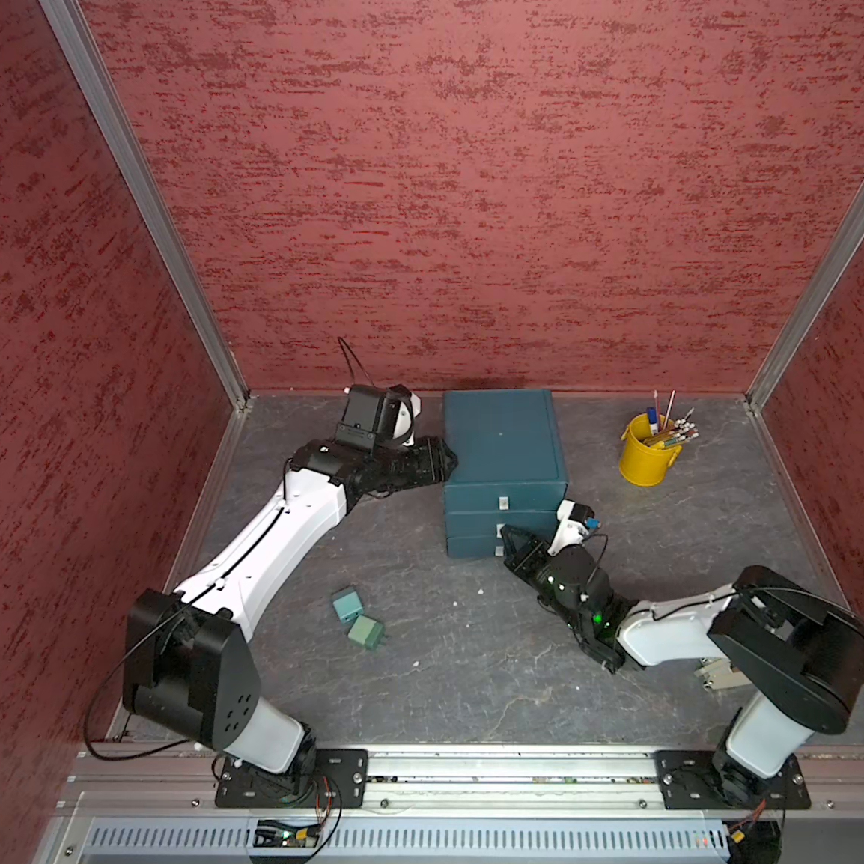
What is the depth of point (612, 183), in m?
0.896
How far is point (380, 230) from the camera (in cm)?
96.0
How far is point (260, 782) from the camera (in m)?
0.688
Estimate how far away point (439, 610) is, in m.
0.912
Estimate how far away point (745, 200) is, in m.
0.922
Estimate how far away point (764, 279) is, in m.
1.041
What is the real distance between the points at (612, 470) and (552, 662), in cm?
41.2
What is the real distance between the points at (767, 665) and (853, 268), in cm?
82.8
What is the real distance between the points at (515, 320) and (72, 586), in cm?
86.6
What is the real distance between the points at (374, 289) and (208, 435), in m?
0.472
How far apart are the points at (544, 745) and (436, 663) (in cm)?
19.9
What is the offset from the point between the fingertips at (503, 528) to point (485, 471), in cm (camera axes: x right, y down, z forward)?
-3.0, -9.7, -6.1
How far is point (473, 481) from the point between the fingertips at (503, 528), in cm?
11.9
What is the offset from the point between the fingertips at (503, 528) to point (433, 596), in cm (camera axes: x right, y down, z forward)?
-11.7, 12.3, 4.7
